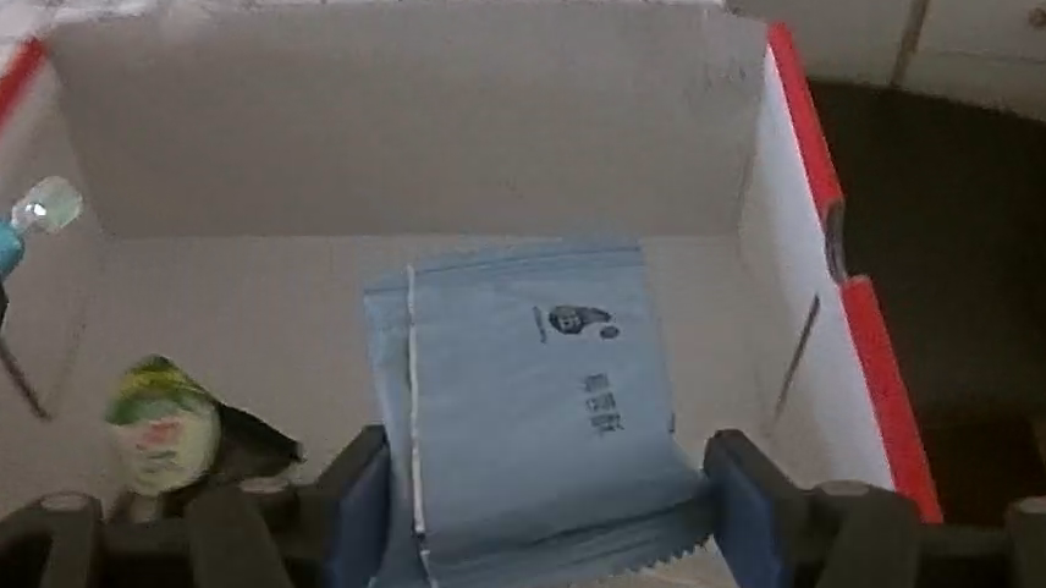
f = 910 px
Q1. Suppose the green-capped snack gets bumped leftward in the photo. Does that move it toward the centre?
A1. no

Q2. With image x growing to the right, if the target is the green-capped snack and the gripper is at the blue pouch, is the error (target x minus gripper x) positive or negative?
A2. negative

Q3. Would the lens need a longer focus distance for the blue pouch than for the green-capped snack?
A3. no

